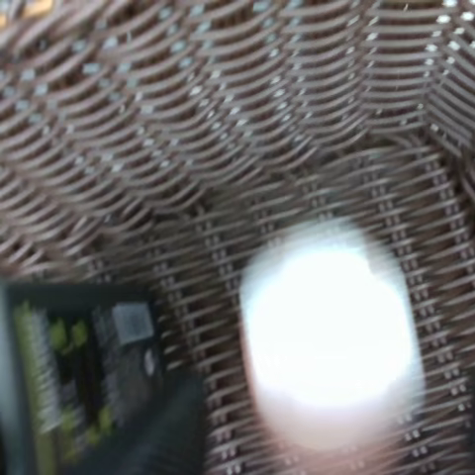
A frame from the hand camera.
* **TCP to the small pink bottle near (331, 340) along tool axis:** 0.080 metres.
* **fingertips to the dark green bottle near (85, 371):** 0.062 metres.
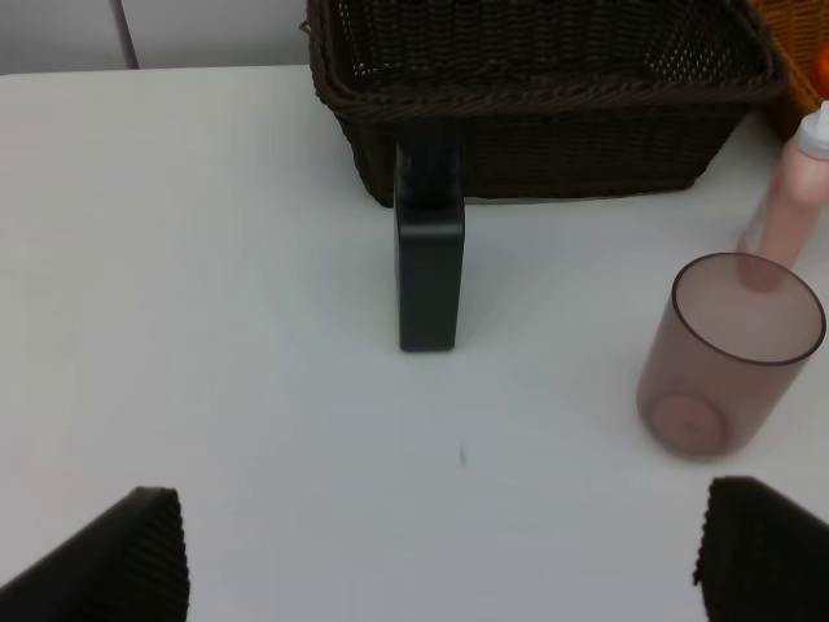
* **TCP to the deep dark brown basket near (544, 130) along tool axis:** 0.389 metres.
* **fingertips to the dark green pump bottle near (428, 266):** 0.284 metres.
